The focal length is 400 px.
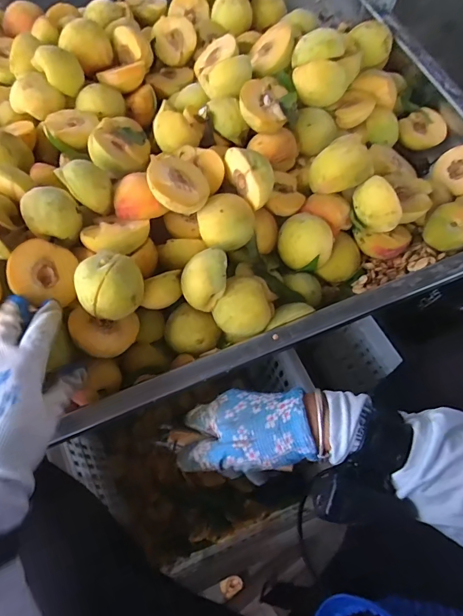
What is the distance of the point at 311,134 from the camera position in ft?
1.691

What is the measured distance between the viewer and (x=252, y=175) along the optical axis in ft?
1.338

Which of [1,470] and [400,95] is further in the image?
[400,95]

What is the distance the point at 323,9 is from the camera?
0.697 metres

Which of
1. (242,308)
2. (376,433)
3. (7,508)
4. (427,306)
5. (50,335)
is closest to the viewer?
(7,508)

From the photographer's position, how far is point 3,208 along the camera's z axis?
15.39 inches

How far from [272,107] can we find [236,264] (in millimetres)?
179

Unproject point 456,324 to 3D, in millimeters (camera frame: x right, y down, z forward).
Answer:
(402, 32, 746)

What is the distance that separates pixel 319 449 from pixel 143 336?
0.215 metres

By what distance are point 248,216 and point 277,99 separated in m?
0.150

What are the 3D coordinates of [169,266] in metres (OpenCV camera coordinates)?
(-0.067, -0.043, 0.433)

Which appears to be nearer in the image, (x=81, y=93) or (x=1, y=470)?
(x=1, y=470)

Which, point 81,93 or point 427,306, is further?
point 427,306

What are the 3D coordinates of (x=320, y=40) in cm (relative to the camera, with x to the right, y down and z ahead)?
(9.6, -29.3, 47.5)

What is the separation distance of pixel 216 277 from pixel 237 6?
46.1cm

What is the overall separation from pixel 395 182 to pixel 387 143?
7.9cm

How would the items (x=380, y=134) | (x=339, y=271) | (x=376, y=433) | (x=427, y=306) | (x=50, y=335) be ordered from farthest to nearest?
1. (x=427, y=306)
2. (x=380, y=134)
3. (x=339, y=271)
4. (x=50, y=335)
5. (x=376, y=433)

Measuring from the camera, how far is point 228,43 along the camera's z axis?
543 mm

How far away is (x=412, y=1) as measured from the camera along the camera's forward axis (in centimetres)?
143.9

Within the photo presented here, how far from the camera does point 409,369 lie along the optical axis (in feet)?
2.712

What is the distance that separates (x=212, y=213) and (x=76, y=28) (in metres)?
0.329

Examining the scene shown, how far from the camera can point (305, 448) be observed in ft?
0.996

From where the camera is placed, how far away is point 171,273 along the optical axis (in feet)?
1.317
